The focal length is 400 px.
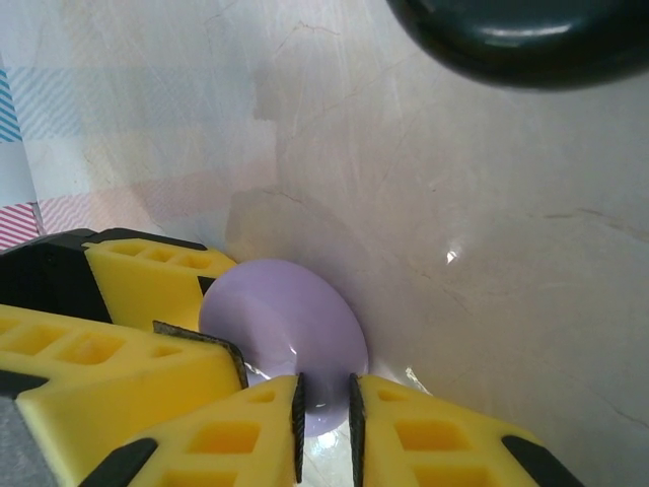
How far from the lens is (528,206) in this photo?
0.063m

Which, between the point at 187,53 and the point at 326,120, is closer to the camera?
the point at 326,120

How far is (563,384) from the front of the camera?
0.221ft

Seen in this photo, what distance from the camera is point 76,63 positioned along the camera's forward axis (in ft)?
0.710

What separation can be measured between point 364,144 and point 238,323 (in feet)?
0.170

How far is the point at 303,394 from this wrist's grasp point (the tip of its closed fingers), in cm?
0.7

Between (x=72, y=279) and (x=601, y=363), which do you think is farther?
(x=72, y=279)

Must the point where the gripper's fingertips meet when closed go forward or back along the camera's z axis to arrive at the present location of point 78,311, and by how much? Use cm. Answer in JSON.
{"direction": "forward", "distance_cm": 3.6}

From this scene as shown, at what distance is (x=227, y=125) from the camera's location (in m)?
0.121

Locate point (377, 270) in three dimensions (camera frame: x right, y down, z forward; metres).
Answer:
(0.013, 0.006, 0.092)

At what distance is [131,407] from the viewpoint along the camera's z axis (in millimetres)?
77

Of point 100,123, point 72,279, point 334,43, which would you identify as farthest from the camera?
point 100,123

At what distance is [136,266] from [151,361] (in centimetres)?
5.1

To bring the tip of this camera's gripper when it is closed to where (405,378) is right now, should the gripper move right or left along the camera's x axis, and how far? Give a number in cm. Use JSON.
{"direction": "right", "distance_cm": 1.9}

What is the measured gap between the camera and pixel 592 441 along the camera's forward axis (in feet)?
0.218

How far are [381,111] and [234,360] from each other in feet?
0.210

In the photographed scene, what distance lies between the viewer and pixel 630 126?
0.169 ft

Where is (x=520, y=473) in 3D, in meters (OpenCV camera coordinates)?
(0.027, 0.031, 0.053)

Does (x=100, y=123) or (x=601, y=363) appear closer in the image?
(x=601, y=363)

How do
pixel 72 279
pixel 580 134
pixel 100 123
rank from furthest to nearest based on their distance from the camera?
pixel 100 123 > pixel 72 279 > pixel 580 134

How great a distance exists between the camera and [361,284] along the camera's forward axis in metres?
0.097

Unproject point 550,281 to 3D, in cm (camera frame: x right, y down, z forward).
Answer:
(3.7, 0.6, 6.4)

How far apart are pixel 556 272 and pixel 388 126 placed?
40 mm

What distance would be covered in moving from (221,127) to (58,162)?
0.275 metres

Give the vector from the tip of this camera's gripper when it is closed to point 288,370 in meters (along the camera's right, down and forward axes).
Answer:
(-0.009, -0.006, 0.001)

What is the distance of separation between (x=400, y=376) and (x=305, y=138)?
0.205ft

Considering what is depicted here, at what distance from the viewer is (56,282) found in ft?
0.415
